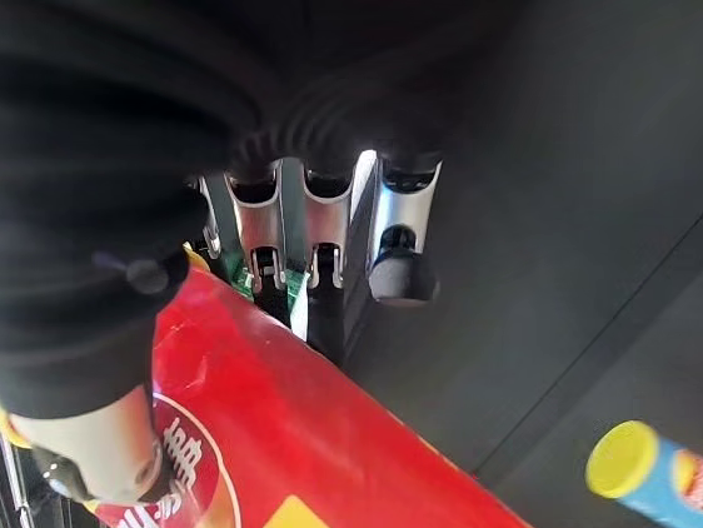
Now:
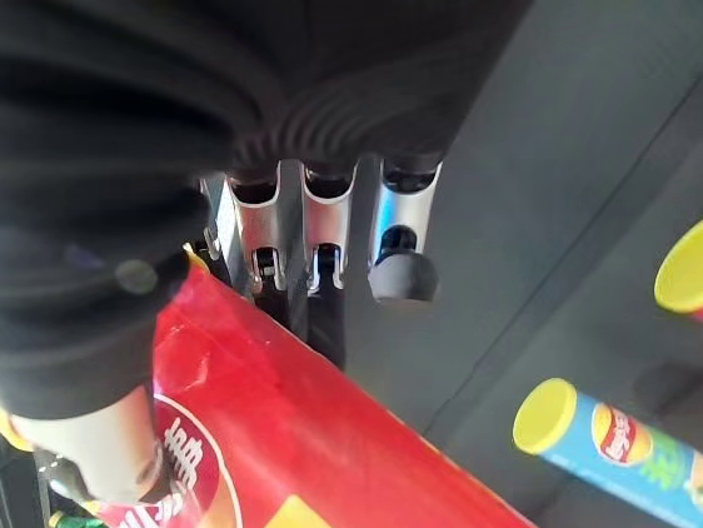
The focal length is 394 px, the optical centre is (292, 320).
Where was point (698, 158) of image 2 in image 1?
out of view
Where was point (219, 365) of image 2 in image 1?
moved
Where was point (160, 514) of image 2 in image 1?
moved
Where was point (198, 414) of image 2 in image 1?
moved
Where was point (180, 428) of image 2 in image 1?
moved
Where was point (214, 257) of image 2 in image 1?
on the gripper
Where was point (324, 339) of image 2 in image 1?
on the gripper
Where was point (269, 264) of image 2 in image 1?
moved
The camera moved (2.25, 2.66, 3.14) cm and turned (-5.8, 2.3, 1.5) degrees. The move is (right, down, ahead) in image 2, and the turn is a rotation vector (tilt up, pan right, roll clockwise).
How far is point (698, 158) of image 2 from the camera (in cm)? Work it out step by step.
Match in image 1: out of view, so can't triangulate
Depth by eye ≈ 36.5 cm
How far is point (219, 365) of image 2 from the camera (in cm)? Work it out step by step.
Match in image 1: it moved, so can't triangulate
Depth by eye ≈ 11.5 cm
